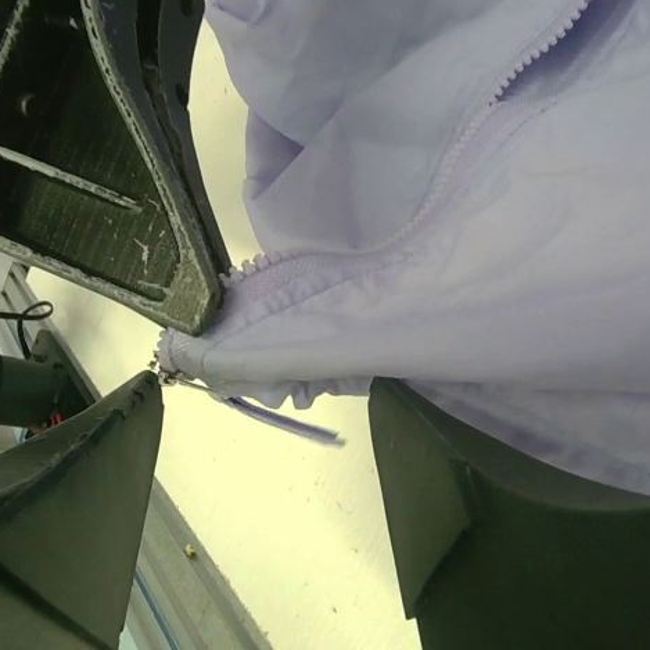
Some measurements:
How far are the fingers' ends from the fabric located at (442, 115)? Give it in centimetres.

14.5

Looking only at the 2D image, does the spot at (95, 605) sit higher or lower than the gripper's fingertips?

lower

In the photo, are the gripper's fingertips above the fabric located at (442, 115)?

no

